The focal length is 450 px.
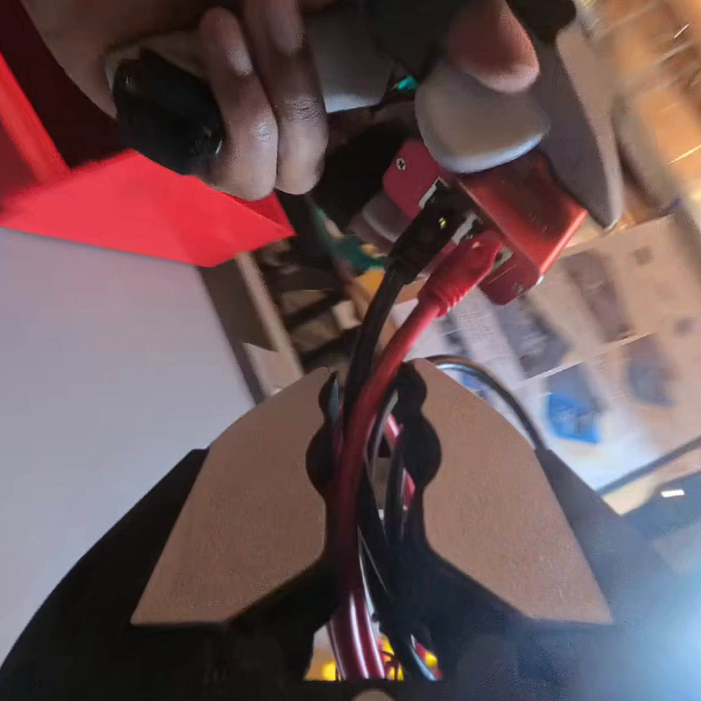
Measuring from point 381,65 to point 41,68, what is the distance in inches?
12.77

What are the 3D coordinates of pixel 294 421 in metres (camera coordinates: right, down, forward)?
(-0.013, 0.017, 0.102)

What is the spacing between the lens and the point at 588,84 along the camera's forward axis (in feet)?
0.45

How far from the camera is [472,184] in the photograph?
0.14 meters

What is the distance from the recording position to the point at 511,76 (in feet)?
0.41

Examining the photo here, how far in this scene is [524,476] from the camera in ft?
0.28

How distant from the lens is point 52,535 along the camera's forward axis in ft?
0.68

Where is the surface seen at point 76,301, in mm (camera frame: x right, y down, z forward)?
(-175, -27, 306)

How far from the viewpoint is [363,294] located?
1.98m

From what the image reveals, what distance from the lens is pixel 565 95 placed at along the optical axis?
0.436 feet

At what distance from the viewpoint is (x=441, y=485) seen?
0.269ft

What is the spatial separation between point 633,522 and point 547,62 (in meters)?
2.92

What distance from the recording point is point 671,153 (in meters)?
2.85

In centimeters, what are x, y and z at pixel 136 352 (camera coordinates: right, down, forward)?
(-15.3, 0.5, 33.8)
